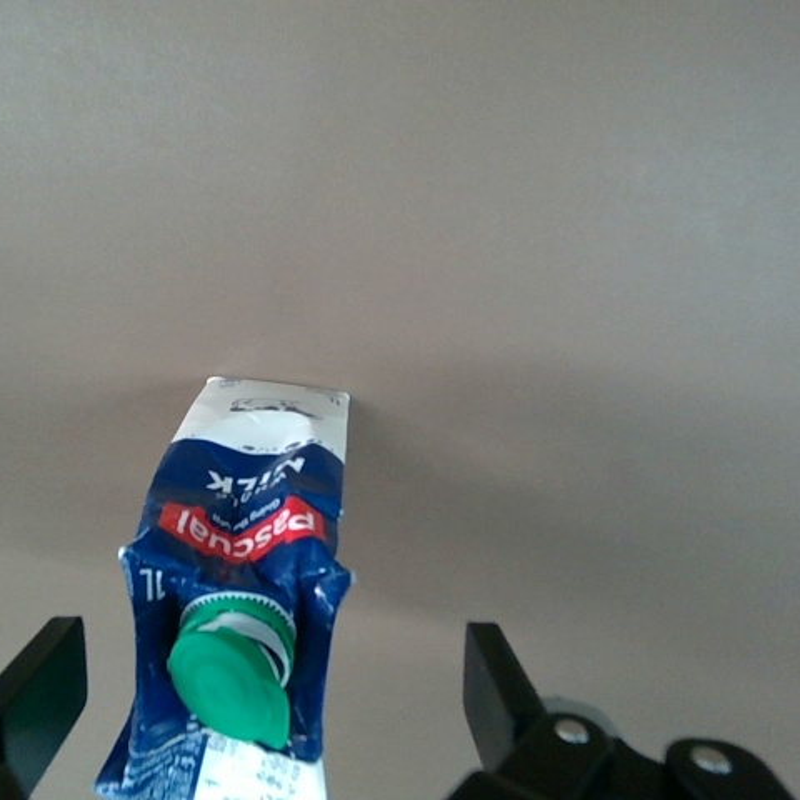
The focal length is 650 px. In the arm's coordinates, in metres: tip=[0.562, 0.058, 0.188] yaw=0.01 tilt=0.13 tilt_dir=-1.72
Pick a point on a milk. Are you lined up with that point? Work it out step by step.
Milk: at (234, 567)
Where the gripper would land: (281, 637)
Gap right in the picture ≈ -0.014 m
Gap up in the picture ≈ 0.010 m
Picture right, in the arm's axes = (cos(yaw), sin(yaw)) = (cos(0.01), sin(0.01)) = (1.000, 0.010)
Picture up, in the arm's axes = (-sin(yaw), cos(yaw)) = (-0.010, 1.000)
Move = gap right * picture right + gap up * picture up = -0.014 * (1.000, 0.010) + 0.010 * (-0.010, 1.000) = (-0.014, 0.010) m
Target = tip + move = (0.562, 0.058) + (-0.014, 0.010) = (0.548, 0.068) m
Distance to move = sqrt((-0.014)^2 + 0.010^2) = 0.017 m
Lined up (within 0.02 m)? 0.017 < 0.02, so yes
